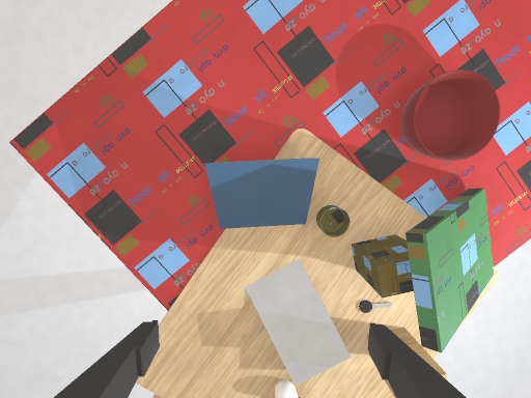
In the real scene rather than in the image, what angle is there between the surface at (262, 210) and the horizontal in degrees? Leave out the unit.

46

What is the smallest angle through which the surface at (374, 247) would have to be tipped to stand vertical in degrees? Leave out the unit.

0

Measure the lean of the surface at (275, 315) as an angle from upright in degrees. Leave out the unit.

77

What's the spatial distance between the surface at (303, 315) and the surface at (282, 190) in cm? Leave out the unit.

21.3

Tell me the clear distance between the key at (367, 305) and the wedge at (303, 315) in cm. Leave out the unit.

4.9

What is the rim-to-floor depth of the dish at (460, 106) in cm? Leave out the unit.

4.6

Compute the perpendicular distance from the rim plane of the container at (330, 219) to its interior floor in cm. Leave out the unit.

2.0

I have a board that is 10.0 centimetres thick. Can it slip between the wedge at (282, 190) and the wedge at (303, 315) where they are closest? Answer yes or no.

No.

